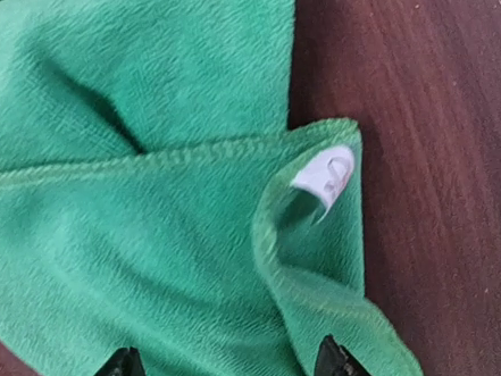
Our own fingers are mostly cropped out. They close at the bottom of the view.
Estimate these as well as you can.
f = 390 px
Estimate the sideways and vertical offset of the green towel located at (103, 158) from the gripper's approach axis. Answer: 3.9cm left, then 4.1cm up
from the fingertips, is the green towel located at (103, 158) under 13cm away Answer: yes
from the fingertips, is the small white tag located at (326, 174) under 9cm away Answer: yes
